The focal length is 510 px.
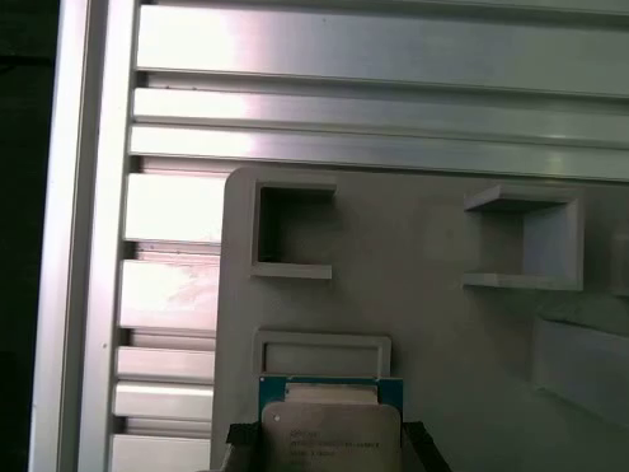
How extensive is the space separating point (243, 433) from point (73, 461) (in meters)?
0.126

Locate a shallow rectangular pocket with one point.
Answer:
(322, 353)

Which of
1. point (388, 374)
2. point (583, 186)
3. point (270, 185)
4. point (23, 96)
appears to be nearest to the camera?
point (270, 185)

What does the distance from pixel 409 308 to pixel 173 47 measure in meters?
0.162

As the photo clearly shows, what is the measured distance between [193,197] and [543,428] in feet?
0.618

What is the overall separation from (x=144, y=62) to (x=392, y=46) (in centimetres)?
11.6

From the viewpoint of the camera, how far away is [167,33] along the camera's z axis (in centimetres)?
23.5

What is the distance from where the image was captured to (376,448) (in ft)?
0.495

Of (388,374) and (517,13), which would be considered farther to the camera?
(517,13)

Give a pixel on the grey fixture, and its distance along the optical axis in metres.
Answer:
(440,328), 0.225 metres

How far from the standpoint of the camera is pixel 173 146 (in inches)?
9.15

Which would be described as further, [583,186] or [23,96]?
[23,96]

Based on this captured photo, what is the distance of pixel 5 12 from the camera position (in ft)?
3.482

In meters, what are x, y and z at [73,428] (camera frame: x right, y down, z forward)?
(-0.111, 0.088, 0.225)

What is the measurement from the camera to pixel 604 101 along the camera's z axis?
0.791 feet

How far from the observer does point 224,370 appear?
0.219m

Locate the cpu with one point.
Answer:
[328, 462]

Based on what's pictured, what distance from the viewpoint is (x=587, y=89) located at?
240 millimetres

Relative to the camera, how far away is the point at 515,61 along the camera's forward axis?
0.240m

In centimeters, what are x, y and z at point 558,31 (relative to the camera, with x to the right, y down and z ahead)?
(11.5, -9.7, 24.1)
